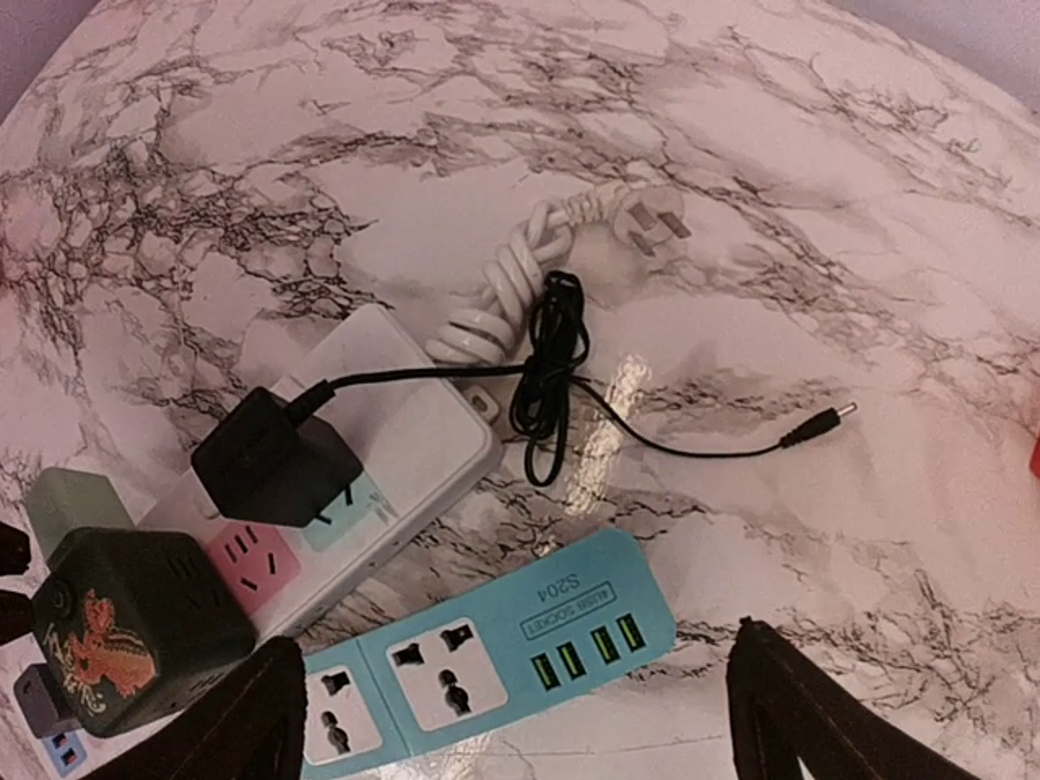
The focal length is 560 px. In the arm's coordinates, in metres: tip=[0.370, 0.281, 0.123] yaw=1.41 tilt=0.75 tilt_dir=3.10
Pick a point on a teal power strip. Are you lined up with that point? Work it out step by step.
Teal power strip: pixel (543, 634)
Going straight down, the gripper lands at: (539, 616)
Error right in the image ≈ 0.002 m
Error up in the image ≈ -0.006 m
Image right, in the arm's axes = (cos(yaw), sin(yaw)) = (cos(1.41), sin(1.41)) = (0.160, 0.987)
Image up, in the arm's axes = (-sin(yaw), cos(yaw)) = (-0.987, 0.160)
Move = error right · image right + error up · image up = 0.002 · (0.160, 0.987) + (-0.006) · (-0.987, 0.160) = (0.006, 0.001) m
Goal = tip + move = (0.370, 0.281) + (0.006, 0.001) = (0.376, 0.282) m
Length of the move = √(0.006² + 0.001²) = 0.006 m
Lined up (within 0.02 m)? 0.006 < 0.02, so yes
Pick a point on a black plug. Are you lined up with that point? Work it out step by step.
Black plug: pixel (268, 470)
Going straight down, the gripper lands at: (539, 616)
Error right in the image ≈ -0.073 m
Error up in the image ≈ 0.044 m
Image right, in the arm's axes = (cos(yaw), sin(yaw)) = (cos(1.41), sin(1.41)) = (0.160, 0.987)
Image up, in the arm's axes = (-sin(yaw), cos(yaw)) = (-0.987, 0.160)
Move = error right · image right + error up · image up = -0.073 · (0.160, 0.987) + 0.044 · (-0.987, 0.160) = (-0.055, -0.065) m
Goal = tip + move = (0.370, 0.281) + (-0.055, -0.065) = (0.315, 0.216) m
Length of the move = √((-0.055)² + (-0.065)²) = 0.085 m
Lined up (within 0.02 m)? 0.085 ≥ 0.02, so no
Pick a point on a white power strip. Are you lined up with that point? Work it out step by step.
White power strip: pixel (424, 447)
Going straight down, the gripper lands at: (539, 616)
Error right in the image ≈ -0.039 m
Error up in the image ≈ 0.059 m
Image right, in the arm's axes = (cos(yaw), sin(yaw)) = (cos(1.41), sin(1.41)) = (0.160, 0.987)
Image up, in the arm's axes = (-sin(yaw), cos(yaw)) = (-0.987, 0.160)
Move = error right · image right + error up · image up = -0.039 · (0.160, 0.987) + 0.059 · (-0.987, 0.160) = (-0.064, -0.029) m
Goal = tip + move = (0.370, 0.281) + (-0.064, -0.029) = (0.306, 0.252) m
Length of the move = √((-0.064)² + (-0.029)²) = 0.070 m
Lined up (within 0.02 m)? 0.070 ≥ 0.02, so no
